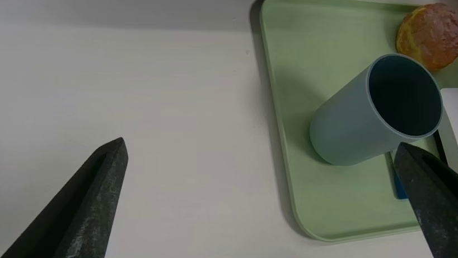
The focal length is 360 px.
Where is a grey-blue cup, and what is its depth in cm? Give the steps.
Position in the image: (365, 122)
Edge pixels: (309, 133), (436, 84)
Apparent size = √((436 - 309)² + (133 - 84)²) = 136 px
Real size ≈ 11.3 cm
Depth = focal length × real size / apparent size = 360 × 11.3 / 136 = 29.9 cm
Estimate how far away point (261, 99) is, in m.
0.363
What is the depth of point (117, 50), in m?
0.333
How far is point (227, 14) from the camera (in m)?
0.379
